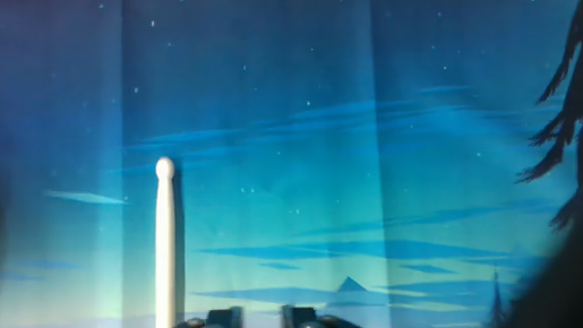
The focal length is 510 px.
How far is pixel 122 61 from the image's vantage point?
42.7 cm

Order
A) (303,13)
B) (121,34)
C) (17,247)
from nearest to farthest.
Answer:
(17,247) < (121,34) < (303,13)

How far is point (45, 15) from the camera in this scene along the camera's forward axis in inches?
16.54

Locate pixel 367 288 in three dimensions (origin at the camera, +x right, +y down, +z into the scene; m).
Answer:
(0.065, 0.108, 0.443)

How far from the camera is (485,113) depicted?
479 millimetres

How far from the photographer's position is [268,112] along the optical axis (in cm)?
44.4

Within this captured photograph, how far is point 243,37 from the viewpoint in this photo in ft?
1.467

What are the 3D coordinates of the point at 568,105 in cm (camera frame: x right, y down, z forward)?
(26.0, -5.5, 49.4)

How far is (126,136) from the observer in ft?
1.380

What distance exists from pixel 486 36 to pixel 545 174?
139mm

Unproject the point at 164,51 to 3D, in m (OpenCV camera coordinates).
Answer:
(-0.108, -0.096, 0.434)

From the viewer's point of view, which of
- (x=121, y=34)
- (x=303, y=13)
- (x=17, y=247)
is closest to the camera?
(x=17, y=247)

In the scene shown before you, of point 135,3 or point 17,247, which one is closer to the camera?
point 17,247

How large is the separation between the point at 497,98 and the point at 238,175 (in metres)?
0.250

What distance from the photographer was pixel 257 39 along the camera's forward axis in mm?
449

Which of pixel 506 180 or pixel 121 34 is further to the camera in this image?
pixel 506 180

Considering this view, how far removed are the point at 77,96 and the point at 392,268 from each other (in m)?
0.304

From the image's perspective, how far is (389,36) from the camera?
1.543ft

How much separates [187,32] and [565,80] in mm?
354

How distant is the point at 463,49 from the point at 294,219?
0.223 metres

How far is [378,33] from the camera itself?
1.538 ft

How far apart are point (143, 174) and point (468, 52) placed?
0.313m
